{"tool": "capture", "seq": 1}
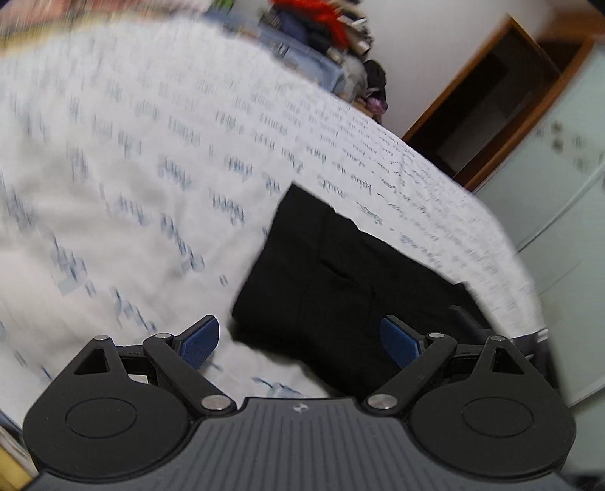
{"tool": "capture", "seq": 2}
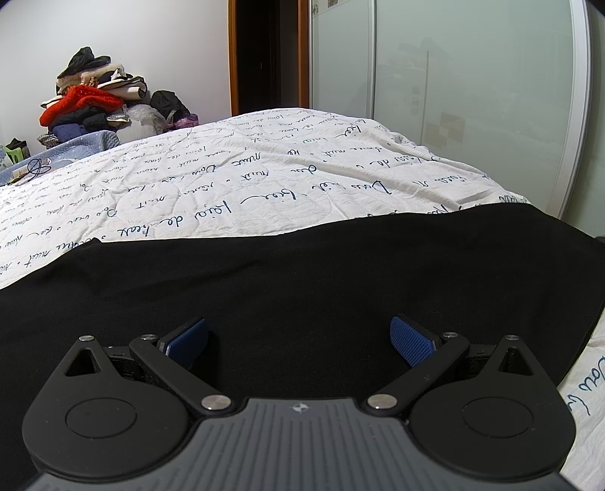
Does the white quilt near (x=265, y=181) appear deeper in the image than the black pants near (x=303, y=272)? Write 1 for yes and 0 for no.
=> 1
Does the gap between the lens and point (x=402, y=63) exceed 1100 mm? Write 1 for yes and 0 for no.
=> 0
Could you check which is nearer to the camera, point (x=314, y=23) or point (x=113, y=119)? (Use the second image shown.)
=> point (x=314, y=23)
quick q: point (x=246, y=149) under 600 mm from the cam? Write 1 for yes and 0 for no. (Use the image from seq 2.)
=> 1
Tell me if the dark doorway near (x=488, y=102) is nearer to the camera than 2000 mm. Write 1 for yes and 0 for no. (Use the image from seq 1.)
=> 0
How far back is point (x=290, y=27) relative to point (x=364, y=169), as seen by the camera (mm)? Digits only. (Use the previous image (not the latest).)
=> 1107
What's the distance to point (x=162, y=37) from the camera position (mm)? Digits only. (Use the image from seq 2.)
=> 1794
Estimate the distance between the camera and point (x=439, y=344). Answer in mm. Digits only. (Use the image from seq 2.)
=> 90
